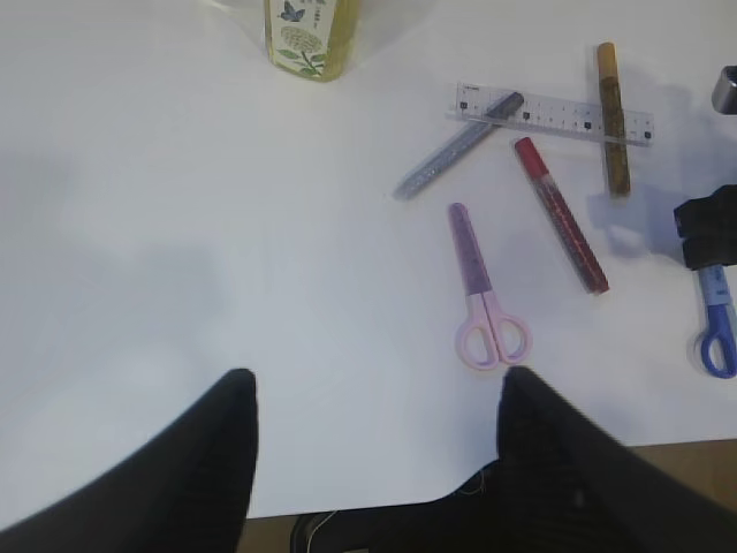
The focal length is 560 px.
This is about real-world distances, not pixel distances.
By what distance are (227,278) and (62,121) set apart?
158 mm

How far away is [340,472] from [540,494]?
11.65 inches

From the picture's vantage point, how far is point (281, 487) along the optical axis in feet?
1.192

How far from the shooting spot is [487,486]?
15.44 inches

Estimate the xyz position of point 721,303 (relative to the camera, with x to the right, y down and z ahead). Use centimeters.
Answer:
(26.4, 3.5, 42.9)

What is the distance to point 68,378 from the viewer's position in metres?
0.359

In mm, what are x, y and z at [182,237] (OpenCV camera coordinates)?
(-128, -13, 389)

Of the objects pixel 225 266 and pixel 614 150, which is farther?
pixel 614 150

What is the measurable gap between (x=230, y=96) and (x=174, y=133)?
4.9 cm

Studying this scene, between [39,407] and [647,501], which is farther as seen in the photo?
[39,407]

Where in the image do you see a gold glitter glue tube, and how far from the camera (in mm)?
(612, 114), 447 mm

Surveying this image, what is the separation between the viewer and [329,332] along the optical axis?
1.276 ft

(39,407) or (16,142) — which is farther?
(16,142)

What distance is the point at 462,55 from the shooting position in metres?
0.452

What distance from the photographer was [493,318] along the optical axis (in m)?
0.406

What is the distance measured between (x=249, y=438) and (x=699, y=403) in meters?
0.410

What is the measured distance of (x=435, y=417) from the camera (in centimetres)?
38.7

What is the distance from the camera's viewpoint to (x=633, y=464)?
0.081 m
